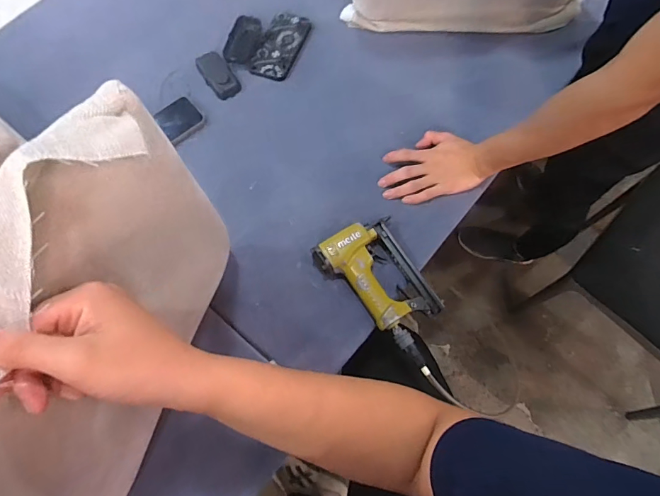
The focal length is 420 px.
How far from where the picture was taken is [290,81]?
2.767ft

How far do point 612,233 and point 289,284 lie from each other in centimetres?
100.8

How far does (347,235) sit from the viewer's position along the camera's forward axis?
2.196 feet

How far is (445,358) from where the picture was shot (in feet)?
4.597

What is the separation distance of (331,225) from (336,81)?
1.012 ft

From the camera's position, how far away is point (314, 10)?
915mm

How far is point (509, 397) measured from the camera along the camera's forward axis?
52.49 inches

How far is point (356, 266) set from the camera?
0.665 metres

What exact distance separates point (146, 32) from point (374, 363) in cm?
83.2

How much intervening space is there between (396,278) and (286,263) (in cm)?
18.6

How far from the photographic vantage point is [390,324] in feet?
2.068

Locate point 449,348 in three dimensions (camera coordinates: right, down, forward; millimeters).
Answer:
(411, 345, 1406)

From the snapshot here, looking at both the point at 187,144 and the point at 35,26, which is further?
the point at 35,26

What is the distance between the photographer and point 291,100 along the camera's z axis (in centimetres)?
82.7

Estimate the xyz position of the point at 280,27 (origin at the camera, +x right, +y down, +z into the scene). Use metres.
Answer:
(-0.104, -0.463, 0.896)

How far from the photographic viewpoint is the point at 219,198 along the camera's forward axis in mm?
755

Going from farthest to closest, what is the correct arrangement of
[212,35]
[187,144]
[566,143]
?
[212,35]
[187,144]
[566,143]

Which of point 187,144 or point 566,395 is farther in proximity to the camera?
point 566,395

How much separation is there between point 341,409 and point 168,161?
281 millimetres

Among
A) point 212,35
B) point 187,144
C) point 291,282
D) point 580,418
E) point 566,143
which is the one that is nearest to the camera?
point 566,143

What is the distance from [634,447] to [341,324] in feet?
4.022

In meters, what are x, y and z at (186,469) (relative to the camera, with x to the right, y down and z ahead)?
(-0.199, 0.308, 0.584)

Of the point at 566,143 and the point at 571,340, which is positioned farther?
the point at 571,340
